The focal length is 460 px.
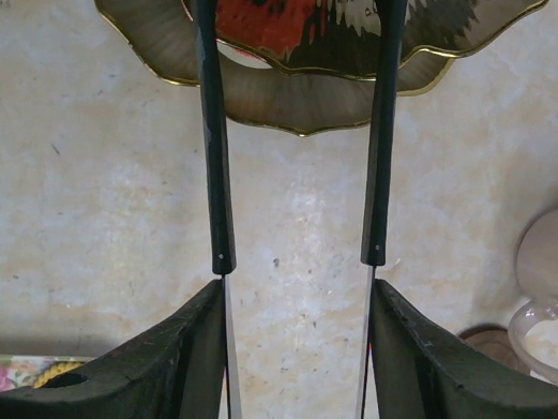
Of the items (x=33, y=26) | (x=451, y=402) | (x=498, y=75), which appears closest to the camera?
(x=451, y=402)

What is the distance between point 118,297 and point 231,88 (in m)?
0.156

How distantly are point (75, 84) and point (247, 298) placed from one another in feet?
0.574

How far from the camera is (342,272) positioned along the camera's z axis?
1.105 feet

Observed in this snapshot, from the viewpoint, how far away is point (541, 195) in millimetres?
354

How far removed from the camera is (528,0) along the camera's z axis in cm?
16.8

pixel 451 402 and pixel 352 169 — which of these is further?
pixel 352 169

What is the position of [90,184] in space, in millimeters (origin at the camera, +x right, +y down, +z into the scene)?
(-117, -15, 299)

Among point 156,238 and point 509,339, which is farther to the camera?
point 509,339

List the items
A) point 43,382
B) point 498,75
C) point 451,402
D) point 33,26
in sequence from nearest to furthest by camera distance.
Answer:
point 451,402 < point 33,26 < point 43,382 < point 498,75

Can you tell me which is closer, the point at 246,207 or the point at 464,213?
the point at 246,207

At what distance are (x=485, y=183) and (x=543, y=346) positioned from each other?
0.521 feet

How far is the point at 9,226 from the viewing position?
0.969ft

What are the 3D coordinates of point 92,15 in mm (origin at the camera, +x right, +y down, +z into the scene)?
(-109, -114, 283)

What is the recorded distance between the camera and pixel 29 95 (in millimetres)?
285

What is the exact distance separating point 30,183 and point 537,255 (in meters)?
0.351

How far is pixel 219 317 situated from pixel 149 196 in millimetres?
201

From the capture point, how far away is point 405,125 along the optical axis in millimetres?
326

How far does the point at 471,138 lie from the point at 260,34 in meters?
0.176

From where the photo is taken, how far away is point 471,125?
0.335 meters

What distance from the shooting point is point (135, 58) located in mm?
291

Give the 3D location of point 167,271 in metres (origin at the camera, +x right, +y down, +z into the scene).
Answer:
(-0.074, 0.042, 0.316)

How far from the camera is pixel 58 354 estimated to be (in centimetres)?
31.3
